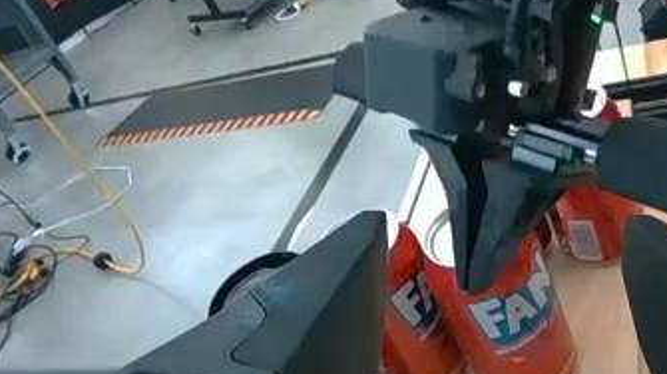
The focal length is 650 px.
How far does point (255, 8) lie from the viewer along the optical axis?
4295 mm

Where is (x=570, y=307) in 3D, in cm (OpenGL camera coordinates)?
(16.1, -8.3, -42.9)

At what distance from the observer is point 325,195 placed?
7.816ft

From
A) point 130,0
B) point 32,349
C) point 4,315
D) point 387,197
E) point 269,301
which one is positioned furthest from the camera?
point 130,0

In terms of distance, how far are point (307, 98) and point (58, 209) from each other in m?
1.245

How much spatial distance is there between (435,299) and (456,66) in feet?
0.687

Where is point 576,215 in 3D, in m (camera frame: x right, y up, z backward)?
(0.162, -0.020, -0.416)

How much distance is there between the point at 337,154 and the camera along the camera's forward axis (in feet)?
8.459

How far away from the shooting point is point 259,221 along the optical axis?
8.001 ft

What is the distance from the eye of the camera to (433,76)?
8.45 inches

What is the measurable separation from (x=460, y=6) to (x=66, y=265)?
276.9cm

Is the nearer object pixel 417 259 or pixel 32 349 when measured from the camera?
pixel 417 259

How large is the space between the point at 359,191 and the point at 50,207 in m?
1.683

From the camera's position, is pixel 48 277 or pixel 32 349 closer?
pixel 32 349

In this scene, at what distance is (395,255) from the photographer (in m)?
0.369

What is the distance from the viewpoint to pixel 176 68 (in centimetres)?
420.9

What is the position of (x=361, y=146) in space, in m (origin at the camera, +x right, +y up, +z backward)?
(0.115, 0.161, -2.548)

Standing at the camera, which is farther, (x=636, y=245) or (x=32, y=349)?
(x=32, y=349)

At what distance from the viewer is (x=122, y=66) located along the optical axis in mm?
4711

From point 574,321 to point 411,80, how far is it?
0.882 feet

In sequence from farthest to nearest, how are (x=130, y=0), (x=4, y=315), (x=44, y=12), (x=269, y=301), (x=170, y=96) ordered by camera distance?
(x=130, y=0) → (x=44, y=12) → (x=170, y=96) → (x=4, y=315) → (x=269, y=301)

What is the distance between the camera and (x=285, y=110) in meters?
3.092

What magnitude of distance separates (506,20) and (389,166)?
2157mm
